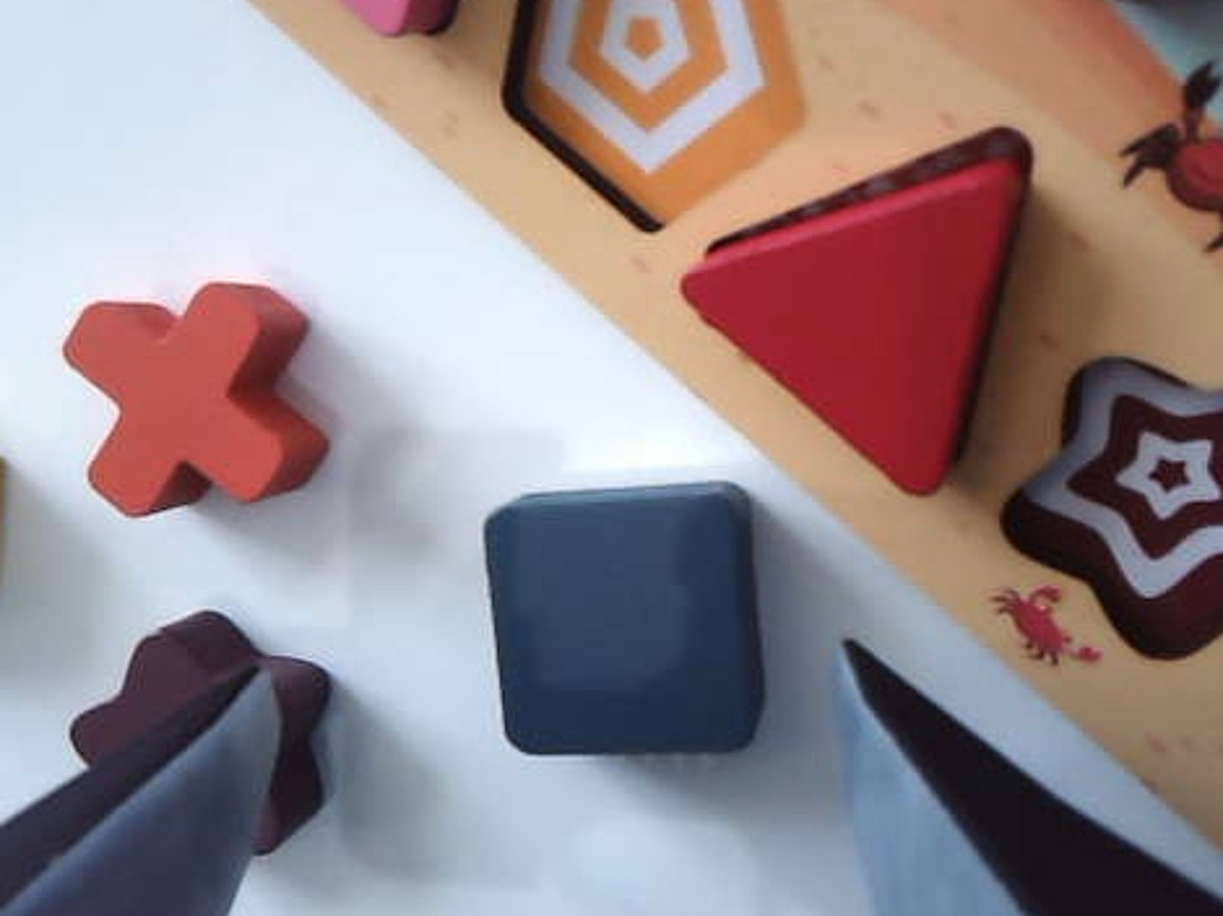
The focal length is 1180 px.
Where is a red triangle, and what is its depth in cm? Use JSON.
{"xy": [878, 297], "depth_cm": 12.5}
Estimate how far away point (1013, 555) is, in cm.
13.9
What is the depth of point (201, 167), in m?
0.159
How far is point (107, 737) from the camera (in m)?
0.169
